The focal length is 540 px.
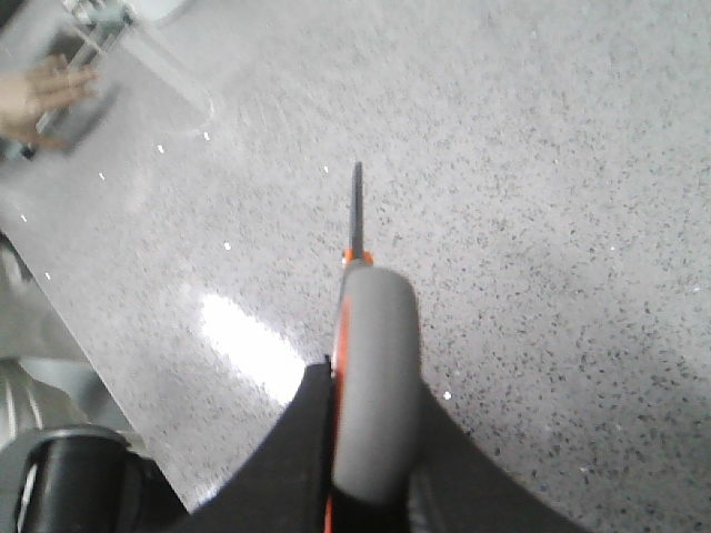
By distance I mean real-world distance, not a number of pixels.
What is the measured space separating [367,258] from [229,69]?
58.4 cm

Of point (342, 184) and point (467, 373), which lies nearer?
point (467, 373)

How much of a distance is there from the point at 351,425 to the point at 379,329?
14 mm

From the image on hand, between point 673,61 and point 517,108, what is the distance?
94 millimetres

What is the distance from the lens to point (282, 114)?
0.55 m

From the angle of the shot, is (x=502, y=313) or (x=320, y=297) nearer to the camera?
(x=502, y=313)

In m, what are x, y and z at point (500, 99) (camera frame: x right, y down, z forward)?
(0.100, -0.111, 0.388)

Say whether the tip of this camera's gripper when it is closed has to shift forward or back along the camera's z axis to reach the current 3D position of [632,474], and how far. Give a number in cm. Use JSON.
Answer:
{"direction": "forward", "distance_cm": 11.8}

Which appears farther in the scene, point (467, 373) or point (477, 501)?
point (467, 373)

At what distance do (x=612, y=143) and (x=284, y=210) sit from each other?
0.848 ft

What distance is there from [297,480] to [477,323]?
252 mm

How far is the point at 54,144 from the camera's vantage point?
81.6cm

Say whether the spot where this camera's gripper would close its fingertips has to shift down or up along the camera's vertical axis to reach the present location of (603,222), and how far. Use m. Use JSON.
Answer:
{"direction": "up", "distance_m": 0.050}

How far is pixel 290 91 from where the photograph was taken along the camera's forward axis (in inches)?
22.00

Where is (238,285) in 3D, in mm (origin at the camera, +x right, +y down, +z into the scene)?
(-101, 26, 452)

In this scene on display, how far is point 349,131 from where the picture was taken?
470 mm

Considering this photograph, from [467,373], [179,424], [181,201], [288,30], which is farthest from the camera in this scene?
[288,30]

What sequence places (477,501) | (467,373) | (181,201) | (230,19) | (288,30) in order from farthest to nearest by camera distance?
(230,19)
(288,30)
(181,201)
(467,373)
(477,501)

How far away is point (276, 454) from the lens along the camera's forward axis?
79 millimetres

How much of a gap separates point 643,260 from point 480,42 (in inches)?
9.20

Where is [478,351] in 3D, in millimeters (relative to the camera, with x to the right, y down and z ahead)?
(66, 54, 304)

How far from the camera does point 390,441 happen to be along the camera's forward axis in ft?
0.23

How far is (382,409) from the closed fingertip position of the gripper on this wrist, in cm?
4.8

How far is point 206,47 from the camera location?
0.76 meters

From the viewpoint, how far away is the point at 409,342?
0.08 meters

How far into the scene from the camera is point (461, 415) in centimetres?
29.0

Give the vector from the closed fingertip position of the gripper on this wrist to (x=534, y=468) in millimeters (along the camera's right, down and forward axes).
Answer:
(82, 68, 140)
